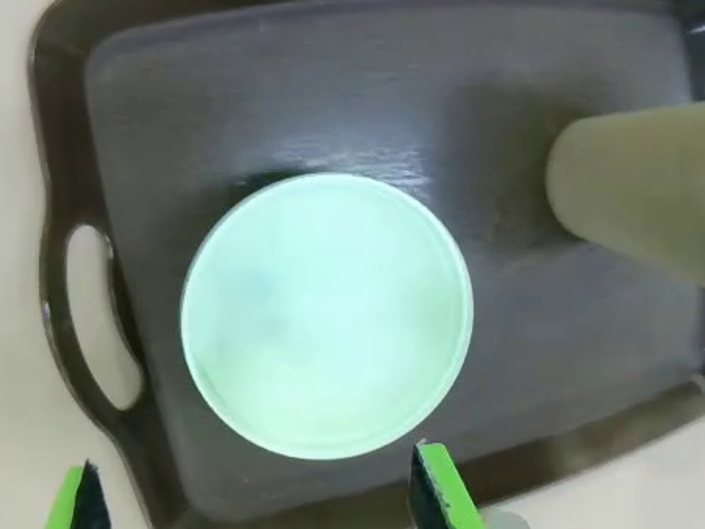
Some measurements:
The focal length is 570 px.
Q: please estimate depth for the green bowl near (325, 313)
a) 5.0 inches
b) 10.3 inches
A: b
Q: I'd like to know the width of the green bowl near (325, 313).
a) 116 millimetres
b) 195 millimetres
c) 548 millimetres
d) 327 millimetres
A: a
